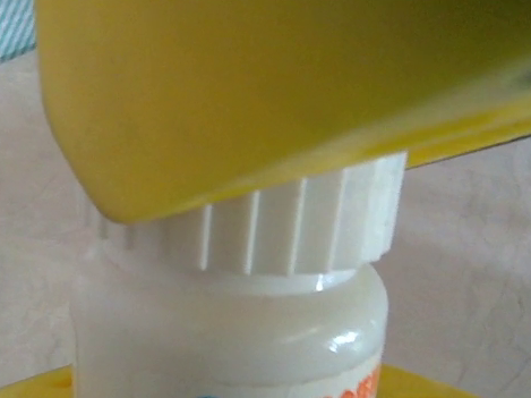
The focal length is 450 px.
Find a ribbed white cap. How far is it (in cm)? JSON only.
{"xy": [323, 223], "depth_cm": 5.1}
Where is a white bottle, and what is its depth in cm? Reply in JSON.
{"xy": [230, 318], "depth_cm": 5.0}
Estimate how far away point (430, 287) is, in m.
0.294
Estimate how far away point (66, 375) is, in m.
0.078
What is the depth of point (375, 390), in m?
0.060
